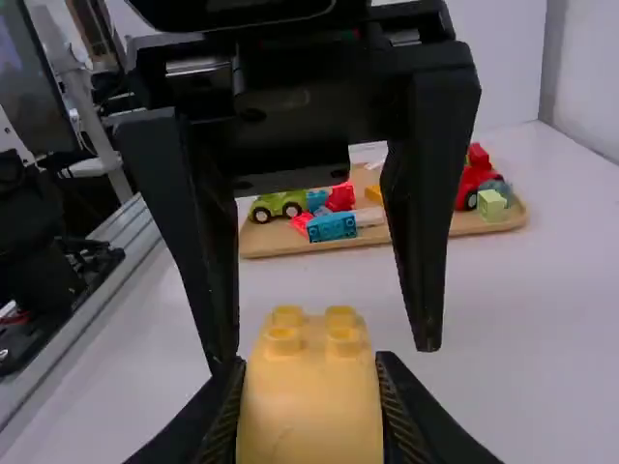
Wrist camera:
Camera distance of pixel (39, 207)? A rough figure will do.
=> 14 in
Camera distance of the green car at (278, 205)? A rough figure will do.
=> 23 in
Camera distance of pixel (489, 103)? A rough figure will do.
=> 29 in
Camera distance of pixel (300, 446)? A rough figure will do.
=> 3 in
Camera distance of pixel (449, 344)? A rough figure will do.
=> 12 in
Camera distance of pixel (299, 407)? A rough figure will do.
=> 3 in
